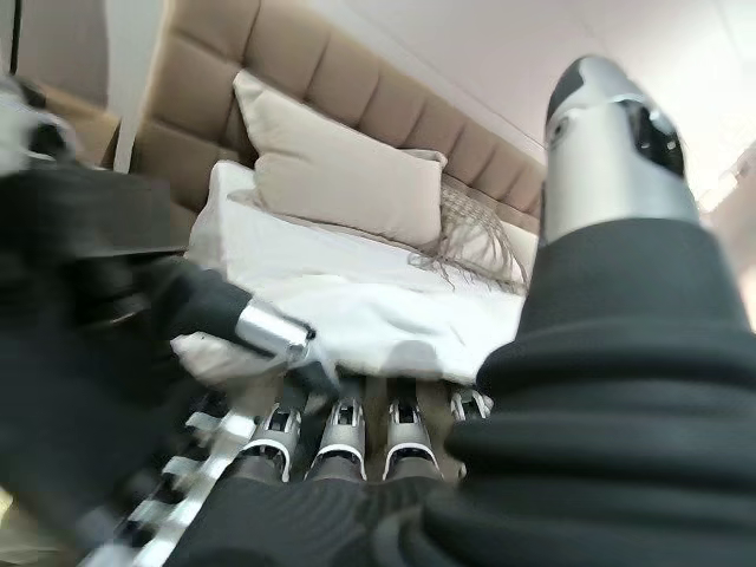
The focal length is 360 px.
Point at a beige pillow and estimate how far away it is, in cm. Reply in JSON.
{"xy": [321, 171], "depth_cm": 95.5}
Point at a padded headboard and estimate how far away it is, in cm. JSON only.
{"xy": [193, 126], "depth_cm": 99.2}
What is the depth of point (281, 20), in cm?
95.8
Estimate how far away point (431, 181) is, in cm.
124.3
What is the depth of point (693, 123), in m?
1.965
